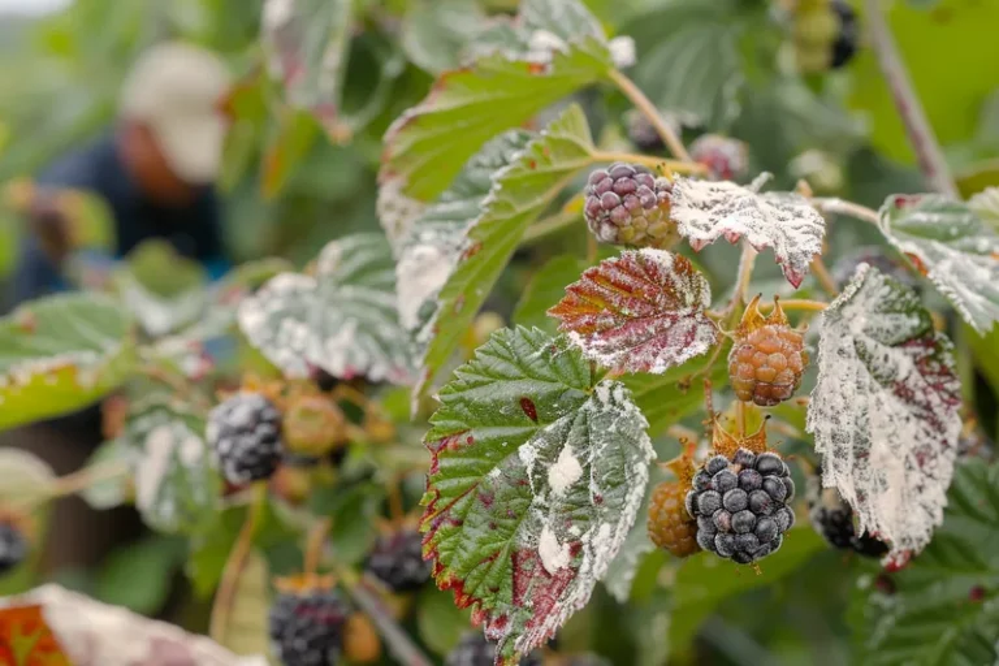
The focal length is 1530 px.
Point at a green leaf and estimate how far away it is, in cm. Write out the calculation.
Location: (530, 484)
Edges: (511, 661), (548, 336)
Span in pixels = sqrt((548 - 511)^2 + (661 - 336)^2) = 327 px
Real span ≈ 6.3 cm
Distance = focal length * real span / span in pixels = 1530 * 6.3 / 327 = 29.5 cm
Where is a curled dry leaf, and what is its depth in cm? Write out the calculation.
Location: (887, 410)
Edges: (866, 264), (903, 561)
Span in pixels = sqrt((903 - 866)^2 + (561 - 264)^2) = 299 px
Real span ≈ 6.0 cm
Distance = focal length * real span / span in pixels = 1530 * 6.0 / 299 = 30.7 cm
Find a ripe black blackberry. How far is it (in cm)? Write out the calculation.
Location: (742, 505)
Edges: (729, 557), (755, 454)
Span in pixels = sqrt((755 - 729)^2 + (557 - 454)^2) = 106 px
Real span ≈ 2.0 cm
Distance = focal length * real span / span in pixels = 1530 * 2.0 / 106 = 28.9 cm
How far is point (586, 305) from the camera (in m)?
0.294
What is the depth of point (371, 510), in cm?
45.7
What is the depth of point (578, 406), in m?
0.298
